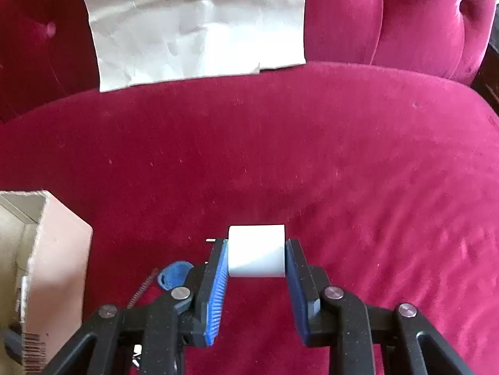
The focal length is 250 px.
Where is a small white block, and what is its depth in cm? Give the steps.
Position in the image: (257, 251)
Edge pixels: (255, 225), (256, 277)
Span in pixels = √((256 - 255)² + (277 - 225)²) = 52 px
Physical span ≈ 2.6 cm
Distance from the camera = focal length × physical span / span in pixels = 250 × 2.6 / 52 = 12.5 cm
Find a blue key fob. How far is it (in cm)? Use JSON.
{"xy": [176, 274], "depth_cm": 17.0}
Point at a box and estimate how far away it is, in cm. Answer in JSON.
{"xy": [58, 249], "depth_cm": 13.6}
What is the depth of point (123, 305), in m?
0.16
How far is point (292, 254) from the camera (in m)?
0.10
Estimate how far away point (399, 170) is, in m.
0.21
